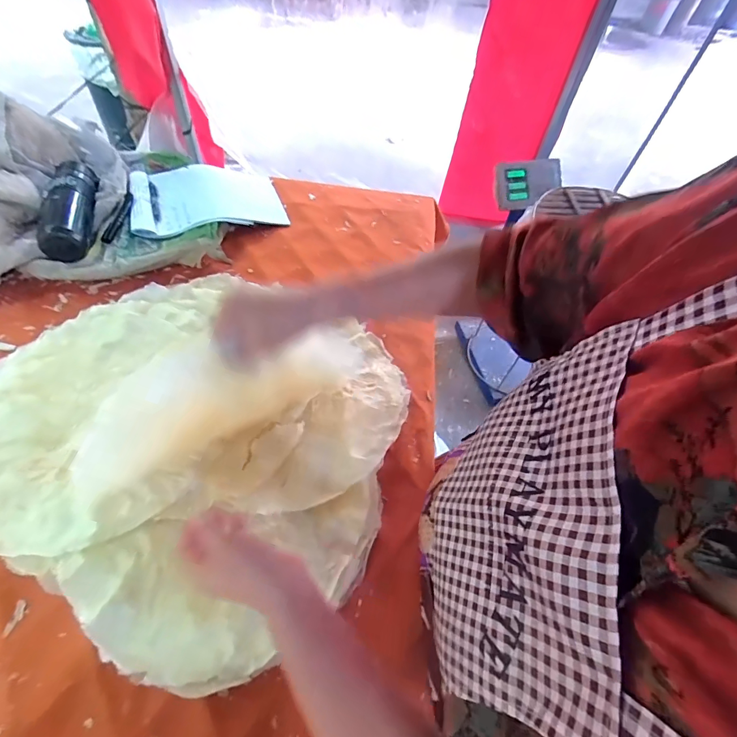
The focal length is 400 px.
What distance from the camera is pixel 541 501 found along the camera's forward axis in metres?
0.24

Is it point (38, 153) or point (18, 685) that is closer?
point (18, 685)

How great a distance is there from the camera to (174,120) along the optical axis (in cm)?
168.9

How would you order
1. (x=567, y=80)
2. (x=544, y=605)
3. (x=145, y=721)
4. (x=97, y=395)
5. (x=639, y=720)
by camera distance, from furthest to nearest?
(x=567, y=80)
(x=97, y=395)
(x=145, y=721)
(x=544, y=605)
(x=639, y=720)

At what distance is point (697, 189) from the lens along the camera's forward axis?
232mm

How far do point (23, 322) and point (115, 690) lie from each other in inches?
23.72

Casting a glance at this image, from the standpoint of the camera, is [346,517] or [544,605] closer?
[544,605]

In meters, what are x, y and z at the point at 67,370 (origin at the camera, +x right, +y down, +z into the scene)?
(-0.464, 0.003, 0.621)

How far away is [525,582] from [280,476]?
1.258 ft

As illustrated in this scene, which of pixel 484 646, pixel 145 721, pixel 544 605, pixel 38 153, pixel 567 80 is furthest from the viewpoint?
pixel 567 80

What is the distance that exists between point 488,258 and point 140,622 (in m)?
0.54

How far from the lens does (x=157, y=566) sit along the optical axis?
0.48m

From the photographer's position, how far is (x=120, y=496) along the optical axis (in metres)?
0.51

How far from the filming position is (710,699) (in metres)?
0.14

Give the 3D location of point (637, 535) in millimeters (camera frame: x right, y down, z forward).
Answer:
(124, 77, 186)

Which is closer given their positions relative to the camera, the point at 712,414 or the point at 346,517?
the point at 712,414

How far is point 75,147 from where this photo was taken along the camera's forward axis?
0.88 meters

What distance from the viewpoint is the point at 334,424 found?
0.59m

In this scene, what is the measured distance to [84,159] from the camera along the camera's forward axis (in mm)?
889

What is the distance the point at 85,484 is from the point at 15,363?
0.858ft

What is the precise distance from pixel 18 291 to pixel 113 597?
1.993ft

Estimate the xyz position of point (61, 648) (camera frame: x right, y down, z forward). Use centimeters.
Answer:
(-34.5, 31.5, 45.4)

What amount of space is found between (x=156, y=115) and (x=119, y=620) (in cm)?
188.4
